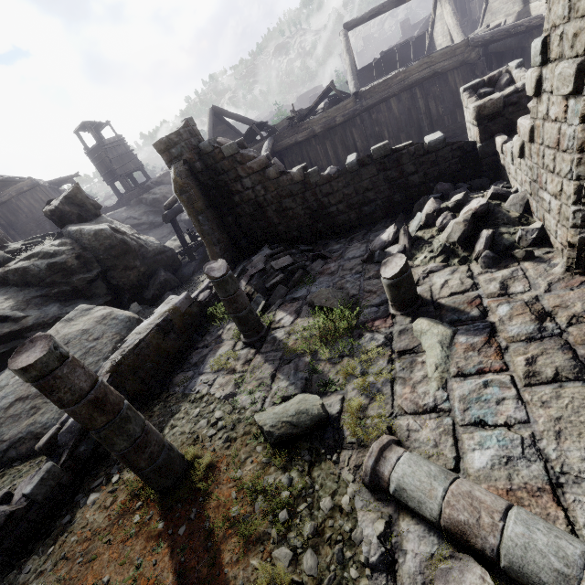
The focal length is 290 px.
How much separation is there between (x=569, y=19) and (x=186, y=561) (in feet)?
28.3

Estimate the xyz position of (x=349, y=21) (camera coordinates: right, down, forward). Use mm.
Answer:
(3062, -14528, 15680)

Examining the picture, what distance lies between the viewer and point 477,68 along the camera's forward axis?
12.1m

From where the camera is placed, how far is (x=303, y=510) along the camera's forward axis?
3852 mm

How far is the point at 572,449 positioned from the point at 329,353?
3.76 metres

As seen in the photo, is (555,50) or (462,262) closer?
(555,50)

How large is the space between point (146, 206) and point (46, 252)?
20349 millimetres

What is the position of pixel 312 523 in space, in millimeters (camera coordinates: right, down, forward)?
(244, 2871, 3639)

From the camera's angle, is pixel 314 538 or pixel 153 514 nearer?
pixel 314 538

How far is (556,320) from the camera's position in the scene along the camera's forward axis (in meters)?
4.46

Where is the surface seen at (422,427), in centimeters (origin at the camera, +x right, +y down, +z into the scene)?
(182, 188, 409)

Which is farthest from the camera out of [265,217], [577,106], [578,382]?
[265,217]

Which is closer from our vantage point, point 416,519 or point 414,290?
point 416,519

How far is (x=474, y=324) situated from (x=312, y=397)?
310 centimetres

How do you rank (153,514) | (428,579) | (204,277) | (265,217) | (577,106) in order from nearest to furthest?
(428,579) < (577,106) < (153,514) < (265,217) < (204,277)

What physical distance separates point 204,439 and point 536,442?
16.7 feet

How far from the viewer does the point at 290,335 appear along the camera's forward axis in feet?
23.7

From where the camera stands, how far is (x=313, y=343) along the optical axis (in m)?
6.26

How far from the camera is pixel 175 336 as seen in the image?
8.50 metres

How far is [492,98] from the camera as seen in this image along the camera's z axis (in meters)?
7.54

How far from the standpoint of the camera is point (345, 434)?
4.52m

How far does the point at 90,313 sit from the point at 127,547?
8302mm

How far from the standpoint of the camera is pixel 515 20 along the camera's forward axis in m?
13.3
